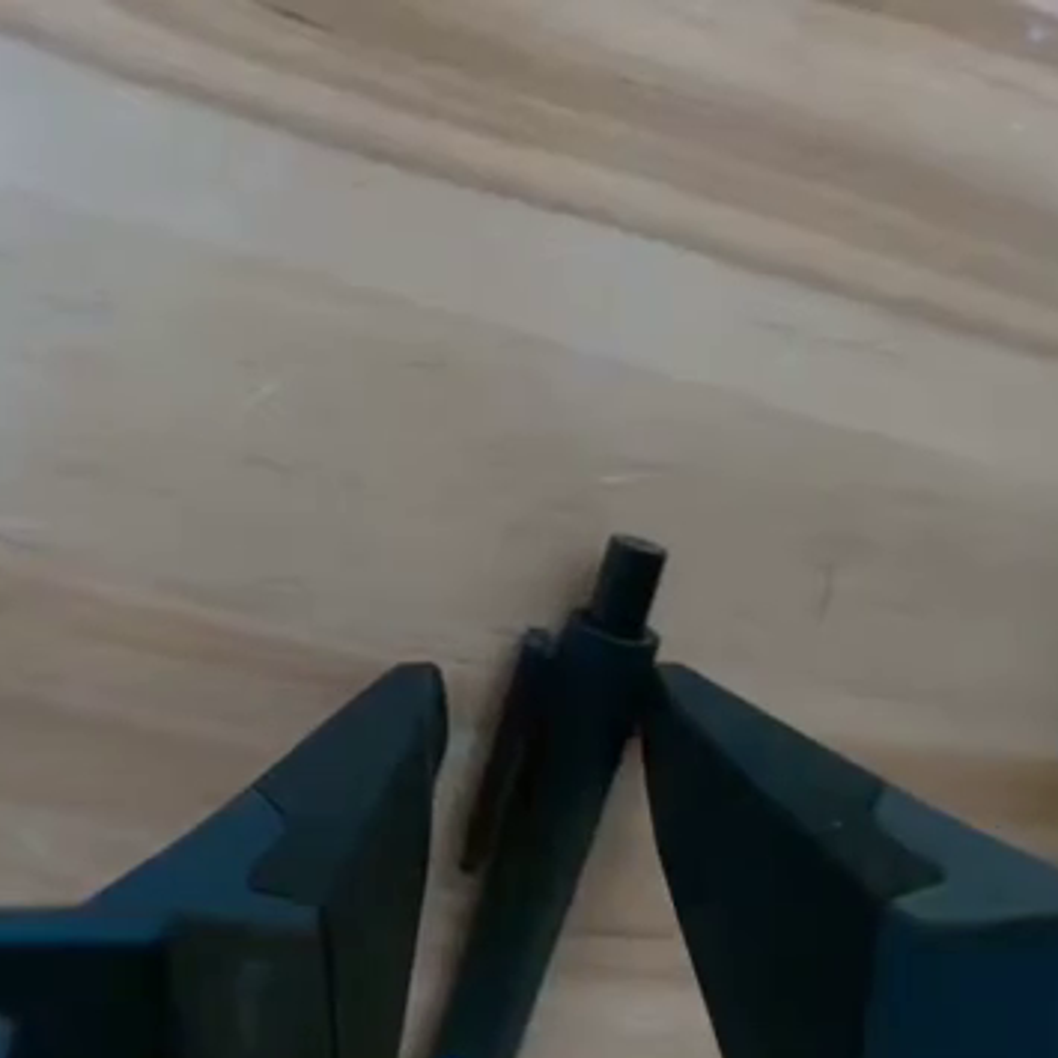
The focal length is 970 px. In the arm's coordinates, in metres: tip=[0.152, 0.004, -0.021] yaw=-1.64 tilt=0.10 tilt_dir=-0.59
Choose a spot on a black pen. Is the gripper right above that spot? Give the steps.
Black pen: pixel (579, 716)
Going straight down, the gripper lands at: (546, 700)
Gap right in the image ≈ 0.002 m
Gap up in the image ≈ 0.003 m
Image right, in the arm's axes = (cos(yaw), sin(yaw)) = (cos(-1.64), sin(-1.64)) = (-0.069, -0.998)
Image up, in the arm's axes = (-sin(yaw), cos(yaw)) = (0.998, -0.069)
Move = gap right * image right + gap up * image up = 0.002 * (-0.069, -0.998) + 0.003 * (0.998, -0.069) = (0.003, -0.002) m
New position = tip + move = (0.152, 0.004) + (0.003, -0.002) = (0.155, 0.002) m
Length of the move = sqrt(0.003^2 + (-0.002)^2) = 0.004 m
Lined up (within 0.02 m)? 0.004 < 0.02, so yes
